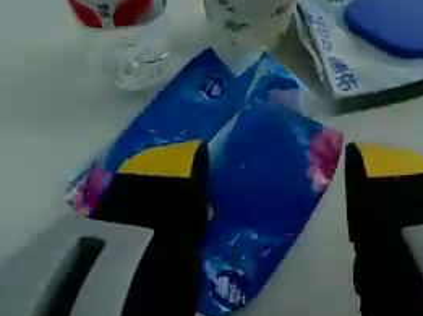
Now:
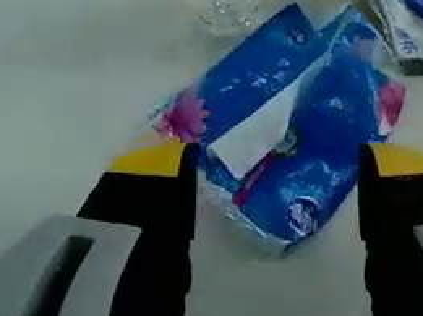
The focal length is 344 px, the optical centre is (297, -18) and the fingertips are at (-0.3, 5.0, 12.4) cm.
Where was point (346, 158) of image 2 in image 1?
[276, 222]
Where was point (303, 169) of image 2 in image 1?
[228, 240]
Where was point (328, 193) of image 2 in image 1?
[259, 261]
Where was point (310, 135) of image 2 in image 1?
[231, 204]
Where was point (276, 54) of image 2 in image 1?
[187, 114]
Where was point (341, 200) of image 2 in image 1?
[275, 265]
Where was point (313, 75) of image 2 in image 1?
[229, 136]
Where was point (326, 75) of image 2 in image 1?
[244, 135]
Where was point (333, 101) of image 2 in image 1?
[255, 162]
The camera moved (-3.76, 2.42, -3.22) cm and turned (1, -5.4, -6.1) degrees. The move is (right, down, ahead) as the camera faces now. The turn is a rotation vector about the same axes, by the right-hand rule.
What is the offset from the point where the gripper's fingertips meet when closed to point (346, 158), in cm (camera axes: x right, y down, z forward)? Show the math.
Match in image 1: (276, 222)
Lens distortion: too large to triangulate
Depth ≈ 16.8 cm
Right of the camera ≈ 2.6 cm
Down from the camera ≈ 9.5 cm
From the fingertips = (right, down, depth) - fingertips = (2.6, 9.5, 16.8) - (-0.3, 5.0, 12.4) = (2.9, 4.5, 4.4) cm
Between the fingers? no
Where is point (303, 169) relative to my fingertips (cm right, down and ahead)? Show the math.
Match in image 1: (228, 240)
Lens distortion: too large to triangulate
Depth ≈ 15.8 cm
Right of the camera ≈ 0.3 cm
Down from the camera ≈ 9.6 cm
From the fingertips = (right, down, depth) - fingertips = (0.3, 9.6, 15.8) - (-0.3, 5.0, 12.4) = (0.6, 4.6, 3.4) cm
Between the fingers? no
